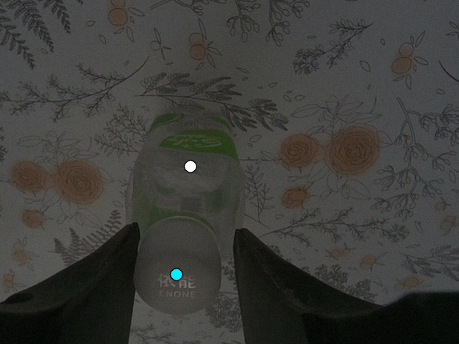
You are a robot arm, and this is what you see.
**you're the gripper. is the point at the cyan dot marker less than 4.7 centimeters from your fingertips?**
yes

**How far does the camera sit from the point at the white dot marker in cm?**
15.9 centimeters

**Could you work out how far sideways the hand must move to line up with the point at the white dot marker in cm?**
0.2 centimeters right

